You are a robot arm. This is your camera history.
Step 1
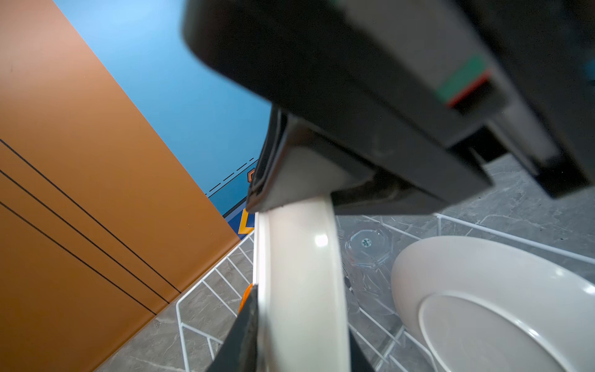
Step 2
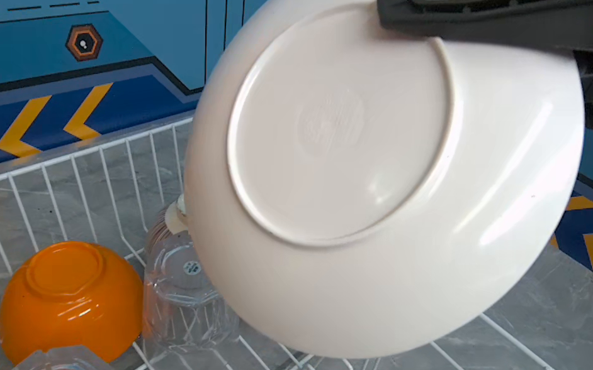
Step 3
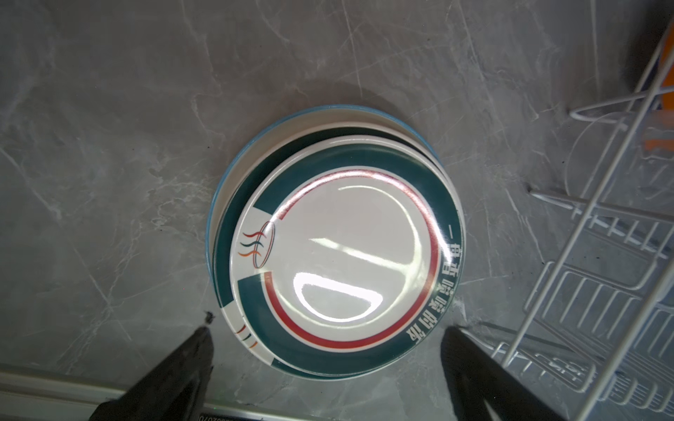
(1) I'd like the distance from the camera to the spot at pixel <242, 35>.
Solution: 169 millimetres.
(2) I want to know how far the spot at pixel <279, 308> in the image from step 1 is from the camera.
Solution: 64 millimetres.
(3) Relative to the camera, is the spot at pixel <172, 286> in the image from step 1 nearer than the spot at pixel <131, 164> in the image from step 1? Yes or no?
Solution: No.
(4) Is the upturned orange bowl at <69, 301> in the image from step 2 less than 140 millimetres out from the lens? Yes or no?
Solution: No.
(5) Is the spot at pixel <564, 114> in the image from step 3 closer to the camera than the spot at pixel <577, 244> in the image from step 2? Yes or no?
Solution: Yes.
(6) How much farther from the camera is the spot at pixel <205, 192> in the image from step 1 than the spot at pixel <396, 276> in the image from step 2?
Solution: 399 millimetres.
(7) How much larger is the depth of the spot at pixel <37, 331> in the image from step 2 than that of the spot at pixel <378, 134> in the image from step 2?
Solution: 139 millimetres.
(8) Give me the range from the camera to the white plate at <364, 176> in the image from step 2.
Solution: 167 millimetres.
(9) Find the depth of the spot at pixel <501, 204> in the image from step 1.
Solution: 343 millimetres.
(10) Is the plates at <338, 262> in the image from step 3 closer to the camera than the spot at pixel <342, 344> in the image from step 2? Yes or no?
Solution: No.
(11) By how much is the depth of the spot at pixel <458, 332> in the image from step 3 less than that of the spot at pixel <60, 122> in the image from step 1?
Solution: 302 millimetres.
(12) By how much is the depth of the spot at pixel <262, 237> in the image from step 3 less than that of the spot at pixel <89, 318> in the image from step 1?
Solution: 307 millimetres.
